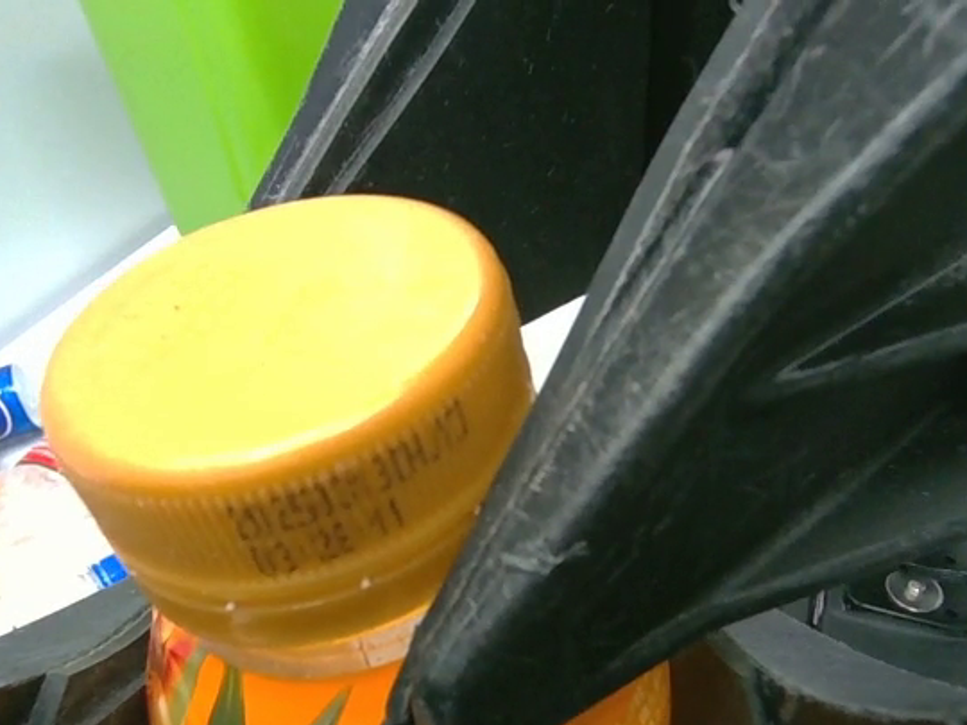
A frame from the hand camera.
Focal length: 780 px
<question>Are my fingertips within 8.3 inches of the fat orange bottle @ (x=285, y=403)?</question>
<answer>yes</answer>
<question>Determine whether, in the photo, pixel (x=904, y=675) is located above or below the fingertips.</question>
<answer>below</answer>
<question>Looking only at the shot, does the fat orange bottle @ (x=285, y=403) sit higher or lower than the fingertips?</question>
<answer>higher</answer>
